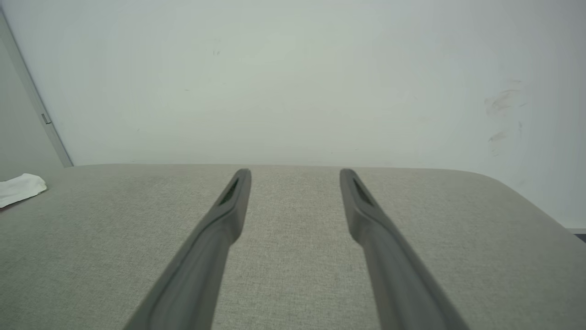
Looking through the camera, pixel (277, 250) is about 10.7 in away.
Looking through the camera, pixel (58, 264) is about 10.4 in away.
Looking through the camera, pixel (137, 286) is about 9.3 in away.
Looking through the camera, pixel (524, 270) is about 9.3 in away.
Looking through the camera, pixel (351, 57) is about 21.6 in away.
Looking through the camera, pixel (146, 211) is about 13.8 in away.
